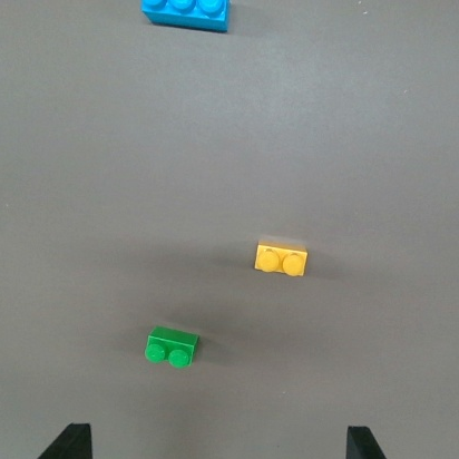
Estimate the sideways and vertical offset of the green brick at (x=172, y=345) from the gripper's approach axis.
Left by 0.094 metres, down by 0.074 metres.

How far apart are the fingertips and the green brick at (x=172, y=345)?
0.433 metres.

